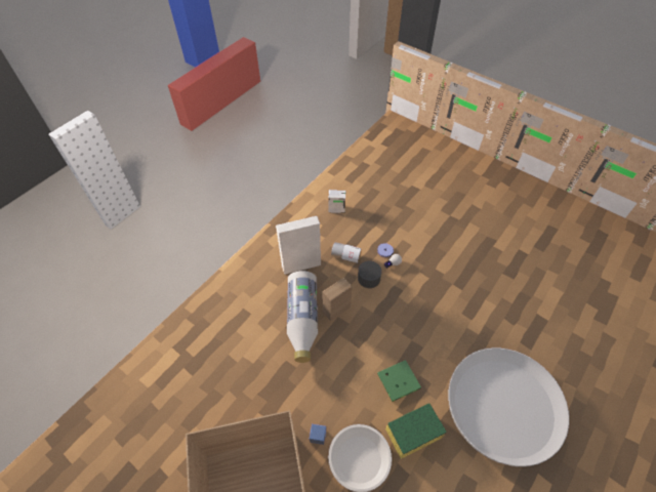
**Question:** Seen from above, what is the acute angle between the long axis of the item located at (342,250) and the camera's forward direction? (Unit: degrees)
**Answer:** 72

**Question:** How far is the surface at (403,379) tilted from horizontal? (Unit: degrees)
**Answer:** 2

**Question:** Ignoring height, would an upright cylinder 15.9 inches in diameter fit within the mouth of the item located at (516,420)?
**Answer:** no

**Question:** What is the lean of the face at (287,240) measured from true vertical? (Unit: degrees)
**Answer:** 0

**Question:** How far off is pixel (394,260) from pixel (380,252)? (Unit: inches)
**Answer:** 1.7

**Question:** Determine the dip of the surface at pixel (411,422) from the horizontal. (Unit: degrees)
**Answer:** 0

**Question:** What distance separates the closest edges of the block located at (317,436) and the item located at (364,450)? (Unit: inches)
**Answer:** 0.5

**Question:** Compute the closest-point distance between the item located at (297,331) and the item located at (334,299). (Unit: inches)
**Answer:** 0.5

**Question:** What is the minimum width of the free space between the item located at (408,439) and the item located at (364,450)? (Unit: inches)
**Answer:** 0.5

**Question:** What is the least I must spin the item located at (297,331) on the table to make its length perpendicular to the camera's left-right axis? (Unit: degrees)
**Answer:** 2

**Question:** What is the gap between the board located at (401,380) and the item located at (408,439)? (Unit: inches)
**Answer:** 1.4

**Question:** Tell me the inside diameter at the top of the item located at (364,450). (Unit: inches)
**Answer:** 3.8

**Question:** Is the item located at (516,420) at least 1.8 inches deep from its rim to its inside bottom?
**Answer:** no

